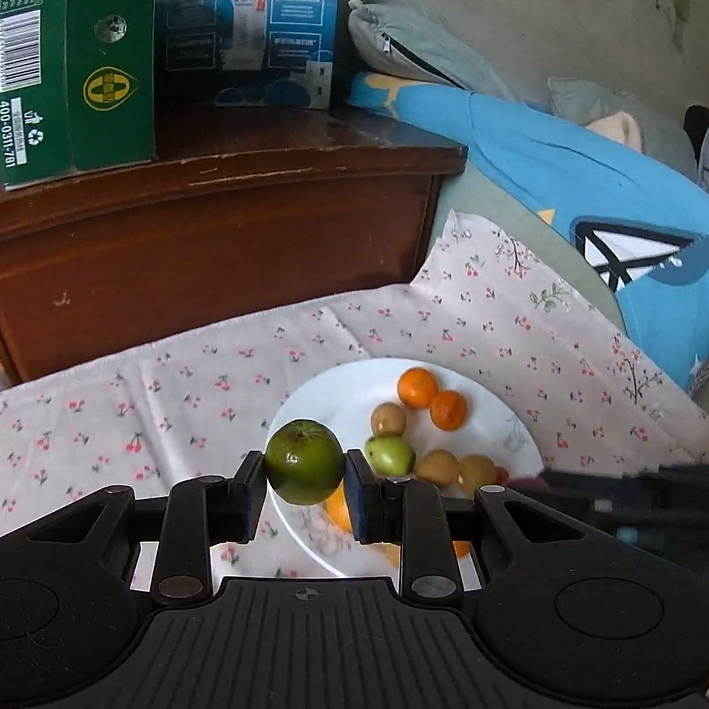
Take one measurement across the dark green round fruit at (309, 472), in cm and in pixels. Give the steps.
Physical size ≈ 2.9 cm
Edges: (285, 424), (323, 500)
Size in pixels = √((323 − 285)² + (500 − 424)²) = 85 px
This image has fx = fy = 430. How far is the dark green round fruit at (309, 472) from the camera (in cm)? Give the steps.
Distance = focal length × physical size ÷ size in pixels = 430 × 2.9 ÷ 85 = 14.7 cm
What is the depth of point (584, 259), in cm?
31.5
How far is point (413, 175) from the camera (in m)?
0.403
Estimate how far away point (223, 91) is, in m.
0.475
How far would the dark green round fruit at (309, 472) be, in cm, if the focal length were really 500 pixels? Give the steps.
Distance = focal length × physical size ÷ size in pixels = 500 × 2.9 ÷ 85 = 17.1 cm
